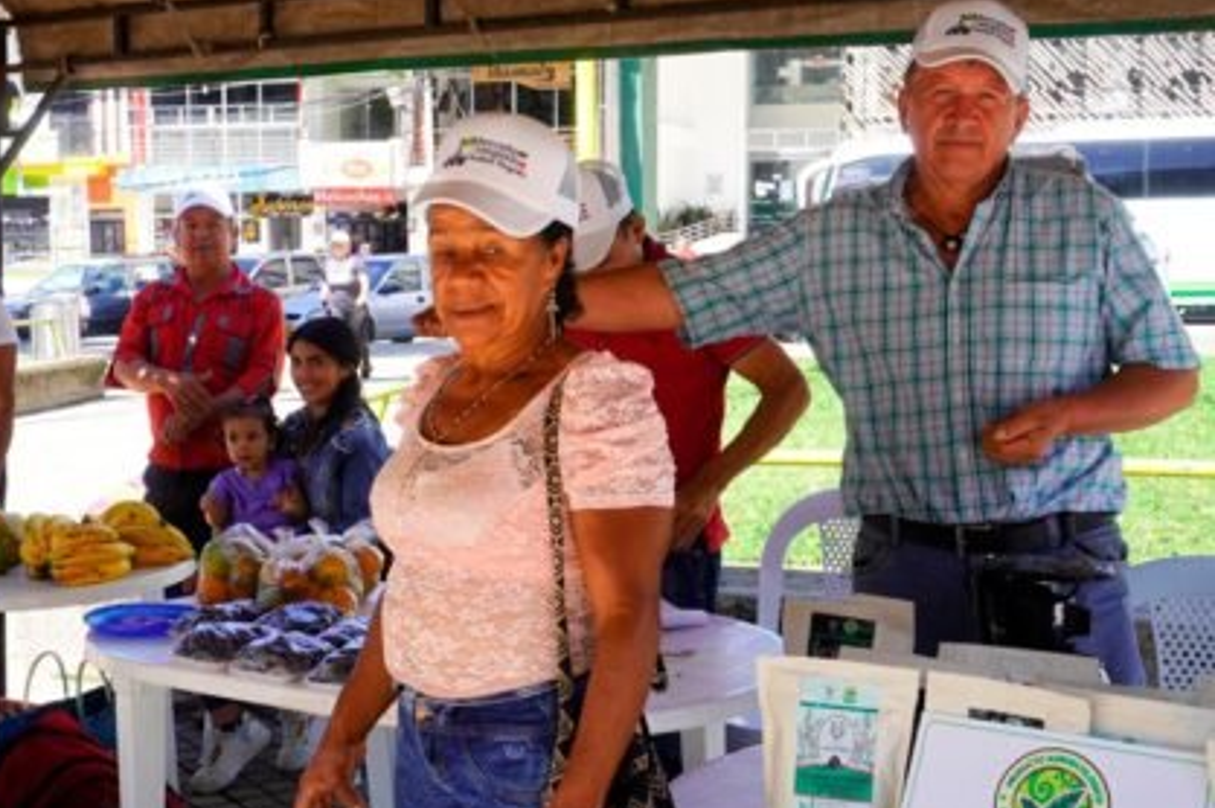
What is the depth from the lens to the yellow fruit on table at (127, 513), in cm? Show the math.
Opposite edges: (98, 518), (156, 510)
True size across the view ≈ 15.1 cm
Size in the image = √((156 - 98)² + (518 - 510)²) = 59 px
Focal length ≈ 1640 px
Distance = focal length × true size / size in the image = 1640 × 15.1 / 59 = 419.7 cm
